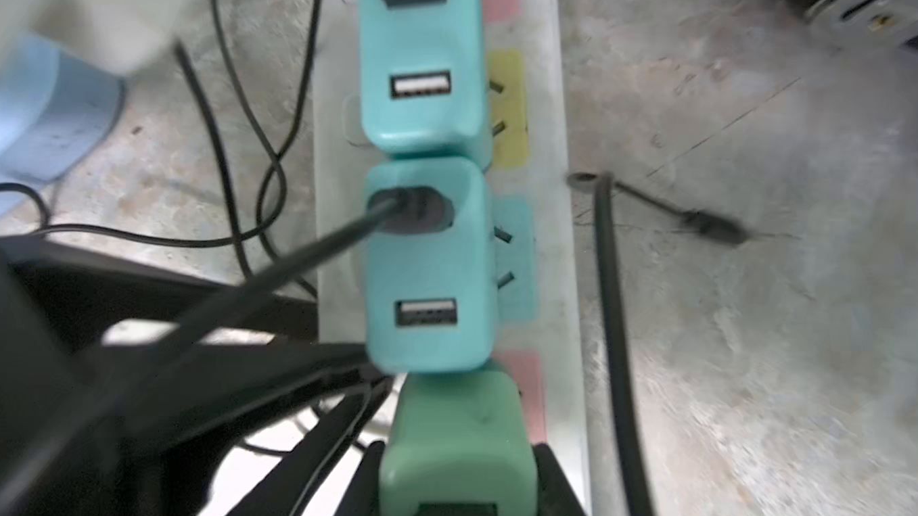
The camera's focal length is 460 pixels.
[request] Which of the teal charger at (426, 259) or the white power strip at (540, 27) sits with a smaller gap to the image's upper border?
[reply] The white power strip.
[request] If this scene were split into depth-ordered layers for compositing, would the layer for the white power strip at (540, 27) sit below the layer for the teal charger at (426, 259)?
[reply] Yes.
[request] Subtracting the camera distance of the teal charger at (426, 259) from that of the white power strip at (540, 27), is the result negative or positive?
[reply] Positive.
